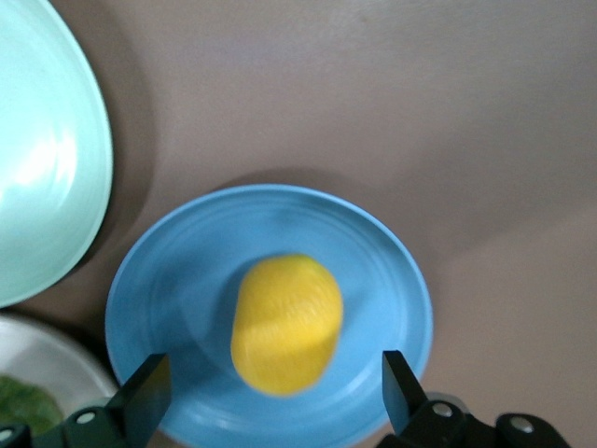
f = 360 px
<question>What depth would a depth sensor at the camera report for the surface at (488, 394)?</question>
<answer>The camera is 10.5 inches from the surface at (488, 394).</answer>
<question>Kindly provide the distance between the blue plate at (382, 271) and the surface at (294, 217).</question>
<answer>They're about 2.5 inches apart.</answer>
<question>What's the depth of the surface at (294, 217) in this frame?</question>
<answer>It's 8.3 inches away.</answer>
<question>How far does the camera sit from the blue plate at (382, 271)?</question>
<answer>About 8.8 inches from the camera.</answer>
<question>Verify: the surface at (82, 272) has smaller depth from the camera than the surface at (117, 18). (yes/no)</question>
<answer>No.</answer>
<question>Taking depth into account, what's the distance between the surface at (488, 394) and the surface at (117, 18)?</question>
<answer>They're about 13.4 inches apart.</answer>
<question>What distance is the surface at (524, 235) from the camera at?</question>
<answer>Depth: 8.9 inches.</answer>
